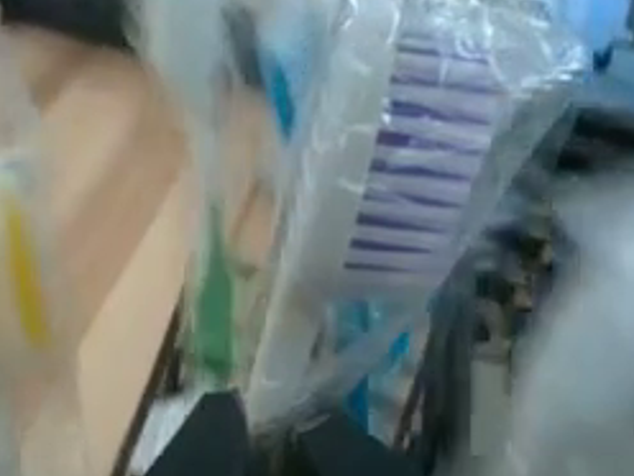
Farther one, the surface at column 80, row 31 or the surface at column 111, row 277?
The surface at column 80, row 31.
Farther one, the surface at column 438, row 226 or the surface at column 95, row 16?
The surface at column 95, row 16.
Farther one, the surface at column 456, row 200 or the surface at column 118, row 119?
The surface at column 118, row 119.
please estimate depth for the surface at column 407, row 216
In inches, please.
3.5 inches.
